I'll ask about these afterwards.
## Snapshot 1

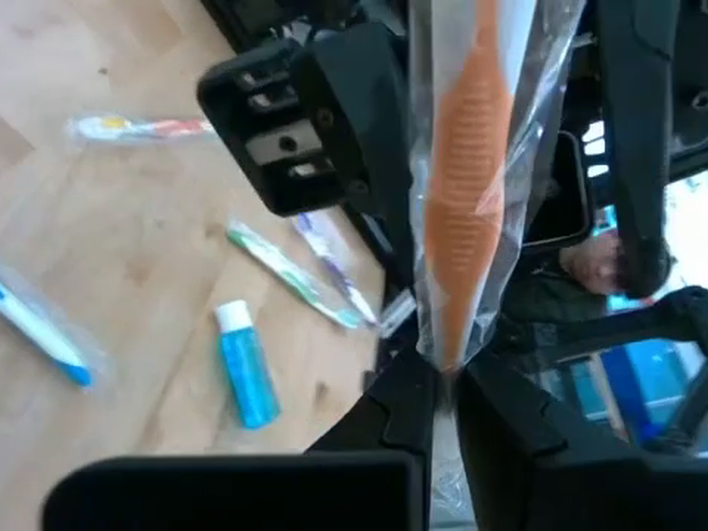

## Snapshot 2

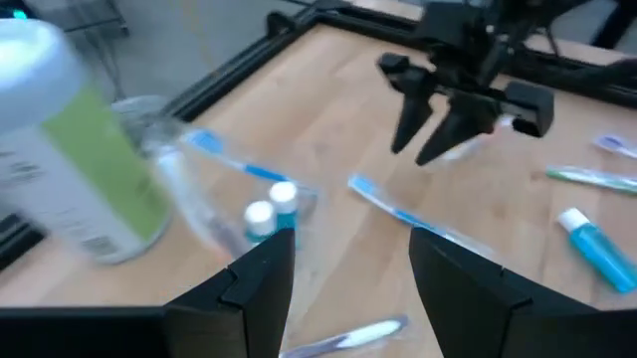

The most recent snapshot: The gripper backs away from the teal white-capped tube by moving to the left.
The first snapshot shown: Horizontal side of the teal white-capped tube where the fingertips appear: right
